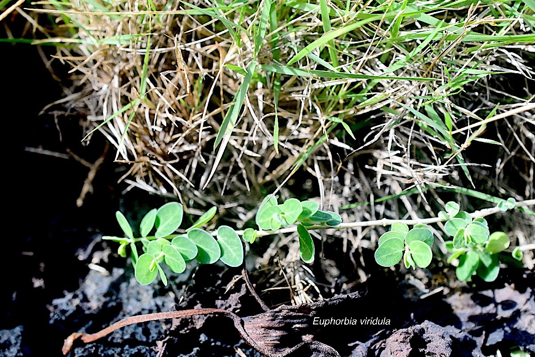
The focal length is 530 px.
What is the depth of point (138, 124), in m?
0.239
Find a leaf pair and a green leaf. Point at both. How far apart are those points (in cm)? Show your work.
Leaf pair: at (406, 244), depth ≈ 21.6 cm
Green leaf: at (234, 109), depth ≈ 21.3 cm
Difference in the image plane ≈ 8.9 cm
Depth difference = 21.6 - 21.3 = 0.3 cm
Distance = sqrt(difference in the image plane^2 + depth difference^2) = sqrt(8.9^2 + 0.3^2) = 8.9 cm
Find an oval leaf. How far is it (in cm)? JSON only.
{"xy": [230, 246], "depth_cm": 22.1}
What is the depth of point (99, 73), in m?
0.256
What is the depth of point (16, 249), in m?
0.249
